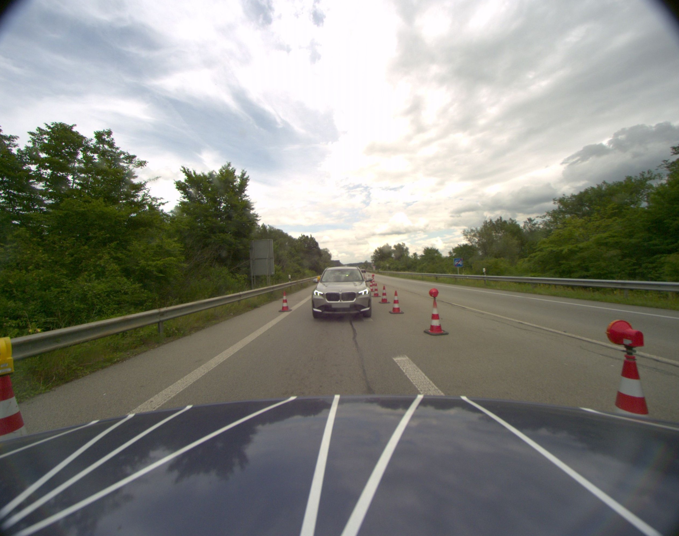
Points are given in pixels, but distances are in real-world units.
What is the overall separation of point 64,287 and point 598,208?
2594cm

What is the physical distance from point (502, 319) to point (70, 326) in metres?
11.2

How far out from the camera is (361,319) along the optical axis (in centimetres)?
796

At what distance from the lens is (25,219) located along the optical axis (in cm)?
757

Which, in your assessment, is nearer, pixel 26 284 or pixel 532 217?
pixel 26 284

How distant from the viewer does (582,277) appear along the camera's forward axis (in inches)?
578

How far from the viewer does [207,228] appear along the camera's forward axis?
49.6 ft

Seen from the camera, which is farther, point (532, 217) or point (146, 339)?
point (532, 217)

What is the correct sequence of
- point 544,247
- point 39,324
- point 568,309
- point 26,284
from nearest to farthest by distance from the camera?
point 39,324, point 26,284, point 568,309, point 544,247

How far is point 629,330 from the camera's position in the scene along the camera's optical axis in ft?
19.4

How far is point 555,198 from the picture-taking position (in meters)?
67.8

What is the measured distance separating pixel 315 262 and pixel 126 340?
148 ft

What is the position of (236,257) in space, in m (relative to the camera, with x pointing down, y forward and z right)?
(-0.74, 17.65, -7.40)

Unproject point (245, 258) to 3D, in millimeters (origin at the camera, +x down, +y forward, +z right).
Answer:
(-681, 17350, -6649)

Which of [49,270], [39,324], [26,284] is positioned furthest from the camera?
[49,270]

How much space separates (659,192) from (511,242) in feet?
109

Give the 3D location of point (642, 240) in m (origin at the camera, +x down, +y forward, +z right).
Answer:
(-1.48, 13.61, 16.55)

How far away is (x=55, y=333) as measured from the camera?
5.16m

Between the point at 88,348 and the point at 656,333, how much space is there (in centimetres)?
1150

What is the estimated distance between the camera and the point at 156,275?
26.5 ft

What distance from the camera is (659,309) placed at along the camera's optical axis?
7770 mm

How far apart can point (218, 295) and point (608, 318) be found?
15103mm

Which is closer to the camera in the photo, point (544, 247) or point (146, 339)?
point (146, 339)
